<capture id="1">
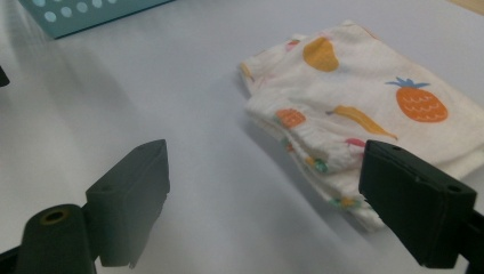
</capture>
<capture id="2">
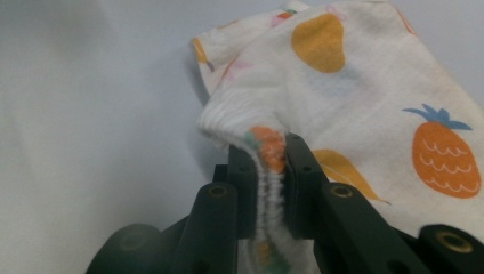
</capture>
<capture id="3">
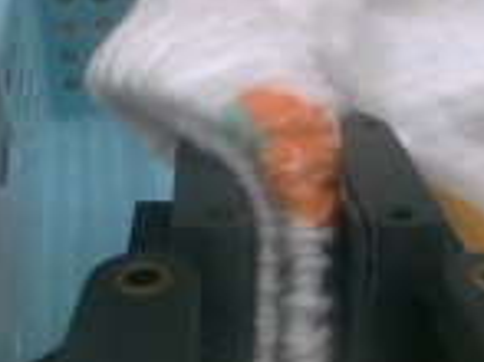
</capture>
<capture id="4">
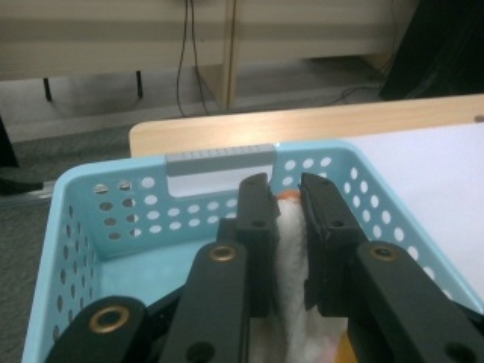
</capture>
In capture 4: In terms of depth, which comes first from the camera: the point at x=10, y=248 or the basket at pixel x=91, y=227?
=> the basket at pixel x=91, y=227
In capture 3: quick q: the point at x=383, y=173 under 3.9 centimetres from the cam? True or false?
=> false
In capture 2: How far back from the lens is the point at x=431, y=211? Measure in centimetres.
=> 8.6 centimetres
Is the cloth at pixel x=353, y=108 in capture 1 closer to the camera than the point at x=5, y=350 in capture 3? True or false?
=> true
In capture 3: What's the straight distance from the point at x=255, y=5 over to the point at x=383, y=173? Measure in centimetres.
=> 3.5 centimetres
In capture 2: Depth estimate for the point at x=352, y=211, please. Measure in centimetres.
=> 6.0 centimetres
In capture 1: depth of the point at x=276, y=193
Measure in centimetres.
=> 15.6 centimetres
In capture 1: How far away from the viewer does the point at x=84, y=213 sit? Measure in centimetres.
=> 6.3 centimetres
